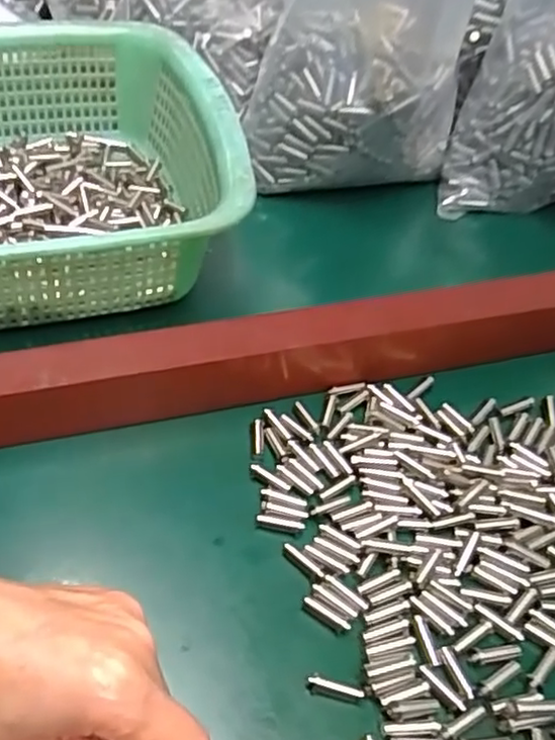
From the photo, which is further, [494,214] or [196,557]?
[494,214]

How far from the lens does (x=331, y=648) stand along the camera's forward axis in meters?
0.265

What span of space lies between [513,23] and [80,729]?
47.1cm

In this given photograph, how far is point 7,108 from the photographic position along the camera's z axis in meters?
0.456

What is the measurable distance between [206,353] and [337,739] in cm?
17.4

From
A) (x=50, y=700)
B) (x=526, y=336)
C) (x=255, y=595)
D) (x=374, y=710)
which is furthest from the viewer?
(x=526, y=336)

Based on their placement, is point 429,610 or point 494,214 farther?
point 494,214

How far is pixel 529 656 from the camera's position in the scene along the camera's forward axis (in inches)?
10.79

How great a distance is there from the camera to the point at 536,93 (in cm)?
45.2

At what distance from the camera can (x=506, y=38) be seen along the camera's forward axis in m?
0.475

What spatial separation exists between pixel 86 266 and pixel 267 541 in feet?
0.529

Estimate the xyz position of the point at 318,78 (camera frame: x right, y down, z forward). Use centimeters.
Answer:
(2.1, -17.5, 44.7)

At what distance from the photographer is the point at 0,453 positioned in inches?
12.11

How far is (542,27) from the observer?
457 mm

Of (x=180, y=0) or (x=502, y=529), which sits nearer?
(x=502, y=529)

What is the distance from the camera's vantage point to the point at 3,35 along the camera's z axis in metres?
0.436

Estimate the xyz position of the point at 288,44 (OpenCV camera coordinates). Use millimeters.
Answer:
(2, -198, 452)

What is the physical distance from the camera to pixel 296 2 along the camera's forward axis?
1.629 ft

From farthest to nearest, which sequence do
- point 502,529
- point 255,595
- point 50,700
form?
point 502,529, point 255,595, point 50,700

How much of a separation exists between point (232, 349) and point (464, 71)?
1.073 ft

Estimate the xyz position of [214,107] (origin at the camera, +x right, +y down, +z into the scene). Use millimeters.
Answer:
(-39, -146, 404)

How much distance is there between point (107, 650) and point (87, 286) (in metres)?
0.210

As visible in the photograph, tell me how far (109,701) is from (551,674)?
184 mm
